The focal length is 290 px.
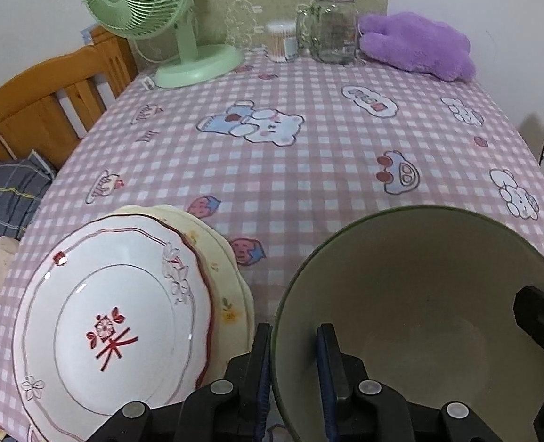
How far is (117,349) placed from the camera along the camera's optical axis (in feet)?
0.545

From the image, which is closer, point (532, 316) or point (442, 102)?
point (532, 316)

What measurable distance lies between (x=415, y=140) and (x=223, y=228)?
9.65 inches

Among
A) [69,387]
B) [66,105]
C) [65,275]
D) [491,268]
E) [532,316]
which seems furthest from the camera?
[66,105]

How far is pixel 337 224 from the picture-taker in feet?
0.799

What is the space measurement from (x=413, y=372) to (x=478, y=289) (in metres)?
0.053

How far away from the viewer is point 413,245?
0.403ft

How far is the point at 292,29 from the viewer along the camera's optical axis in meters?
0.421

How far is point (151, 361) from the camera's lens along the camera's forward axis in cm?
16.0

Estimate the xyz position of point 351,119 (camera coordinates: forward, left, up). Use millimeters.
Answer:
(339, -97, 129)

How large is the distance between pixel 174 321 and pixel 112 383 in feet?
0.214

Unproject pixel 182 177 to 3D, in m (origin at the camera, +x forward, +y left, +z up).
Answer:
(0.298, 0.096, 0.048)

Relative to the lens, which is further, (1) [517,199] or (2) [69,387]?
(1) [517,199]

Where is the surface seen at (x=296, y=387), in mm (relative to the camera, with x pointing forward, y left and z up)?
(89, -8, -58)

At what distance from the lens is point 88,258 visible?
0.196 metres

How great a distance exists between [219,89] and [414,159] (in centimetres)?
30.4

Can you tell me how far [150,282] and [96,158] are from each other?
264 millimetres

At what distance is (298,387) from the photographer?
90 mm

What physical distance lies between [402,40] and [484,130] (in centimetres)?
21.6

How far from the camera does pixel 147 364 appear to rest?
0.159 m

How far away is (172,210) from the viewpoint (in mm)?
219

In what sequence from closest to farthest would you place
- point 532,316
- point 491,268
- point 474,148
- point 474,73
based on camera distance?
point 532,316, point 491,268, point 474,148, point 474,73

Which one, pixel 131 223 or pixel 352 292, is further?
pixel 131 223
